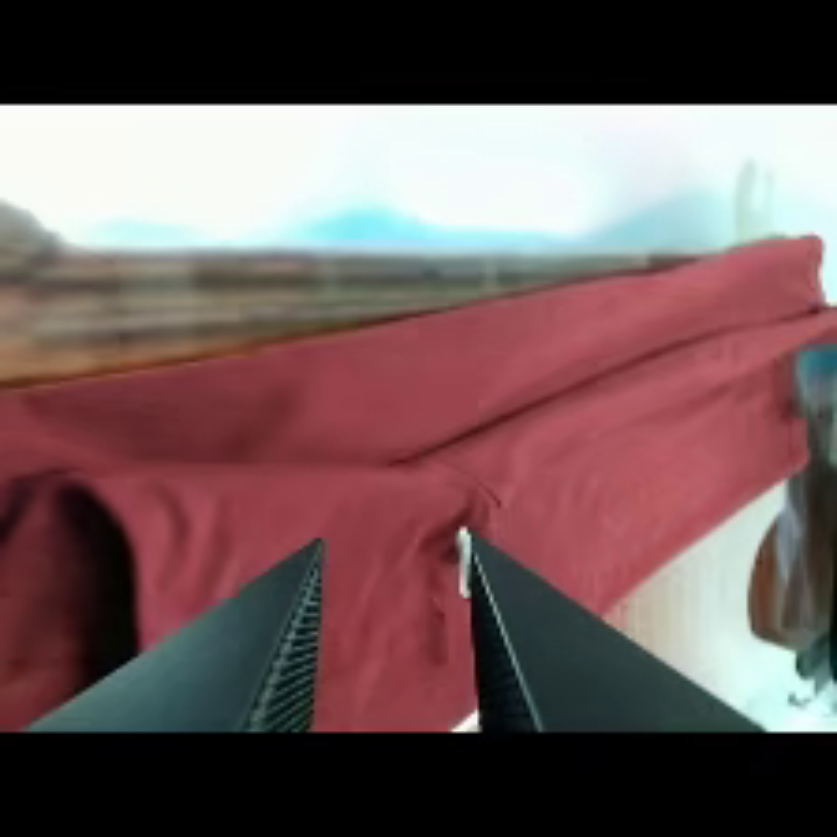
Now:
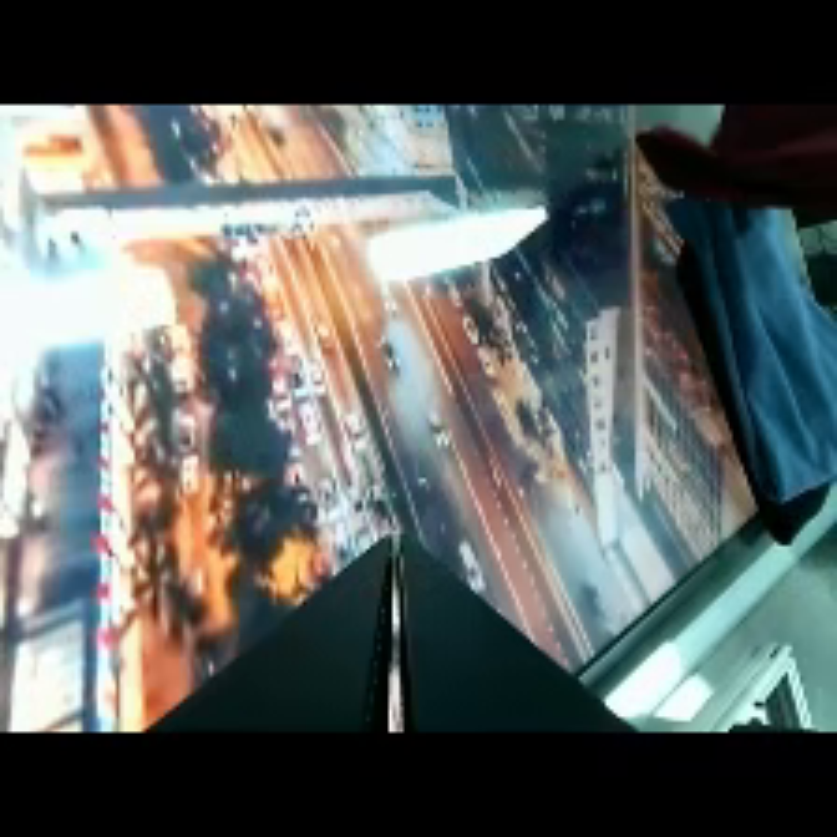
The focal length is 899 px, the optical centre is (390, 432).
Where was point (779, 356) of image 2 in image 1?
out of view
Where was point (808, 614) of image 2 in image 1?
out of view
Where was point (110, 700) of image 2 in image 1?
out of view
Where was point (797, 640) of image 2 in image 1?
out of view
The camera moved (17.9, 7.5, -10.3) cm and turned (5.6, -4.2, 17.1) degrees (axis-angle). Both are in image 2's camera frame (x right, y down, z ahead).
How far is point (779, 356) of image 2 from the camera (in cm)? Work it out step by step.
Same point in image 1: out of view, so can't triangulate
Estimated depth ≈ 95.5 cm
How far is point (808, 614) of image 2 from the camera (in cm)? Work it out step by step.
Same point in image 1: out of view, so can't triangulate
Estimated depth ≈ 105.9 cm
